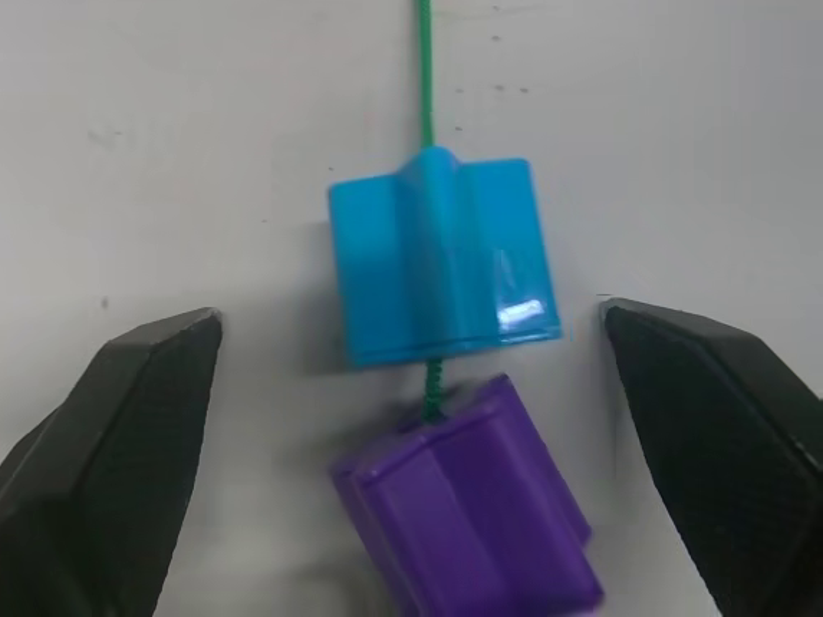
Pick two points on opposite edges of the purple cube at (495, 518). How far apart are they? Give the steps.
Actual size ≈ 3.0 cm
Opposite edges: (385, 578), (563, 482)
Apparent size = √((563 − 385)² + (578 − 482)²) = 202 px
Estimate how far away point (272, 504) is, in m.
0.097
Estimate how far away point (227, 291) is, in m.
0.107
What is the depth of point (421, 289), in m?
0.085
